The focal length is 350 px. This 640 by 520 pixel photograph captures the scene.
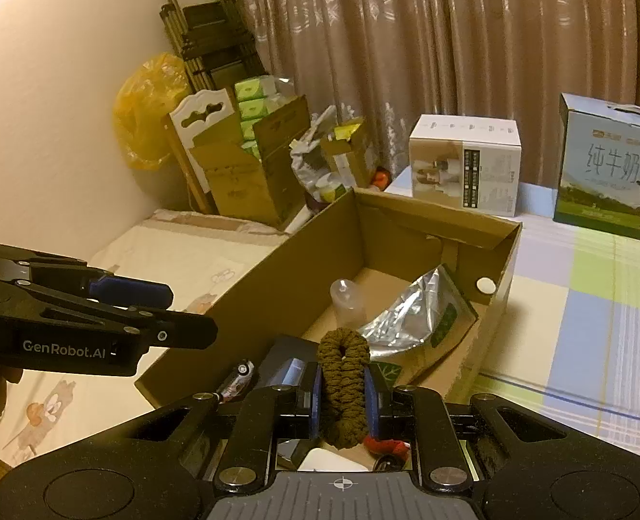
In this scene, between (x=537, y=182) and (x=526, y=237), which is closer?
(x=526, y=237)

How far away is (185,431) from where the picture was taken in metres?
0.068

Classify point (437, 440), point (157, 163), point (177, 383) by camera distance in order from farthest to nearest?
point (157, 163), point (177, 383), point (437, 440)

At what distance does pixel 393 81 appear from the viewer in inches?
57.32

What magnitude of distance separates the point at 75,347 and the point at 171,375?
7.77 inches

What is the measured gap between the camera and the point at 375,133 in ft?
5.484

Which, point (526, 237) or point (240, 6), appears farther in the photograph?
point (240, 6)

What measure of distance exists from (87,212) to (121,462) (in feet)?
5.218

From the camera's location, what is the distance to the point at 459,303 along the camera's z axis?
1.263 ft

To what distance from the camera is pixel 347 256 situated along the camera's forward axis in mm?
471

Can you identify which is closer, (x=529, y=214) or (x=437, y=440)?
(x=437, y=440)

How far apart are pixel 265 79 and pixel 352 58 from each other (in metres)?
0.456

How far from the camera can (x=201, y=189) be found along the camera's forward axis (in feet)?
4.501

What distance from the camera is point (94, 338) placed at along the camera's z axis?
4.30 inches

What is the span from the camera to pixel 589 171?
431 mm

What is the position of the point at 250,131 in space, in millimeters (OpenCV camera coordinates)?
(-291, -533, 1400)

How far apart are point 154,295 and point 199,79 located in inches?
64.14

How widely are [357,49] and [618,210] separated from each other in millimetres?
1385

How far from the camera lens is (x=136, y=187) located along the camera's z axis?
1.471 meters

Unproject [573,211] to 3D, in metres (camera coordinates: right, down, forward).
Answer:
(0.418, -0.089, 0.484)

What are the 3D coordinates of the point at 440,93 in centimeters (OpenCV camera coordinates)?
(49.3, -71.1, 133.9)

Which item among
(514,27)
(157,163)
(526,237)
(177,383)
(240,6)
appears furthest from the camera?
(240,6)

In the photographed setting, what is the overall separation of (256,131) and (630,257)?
1034mm
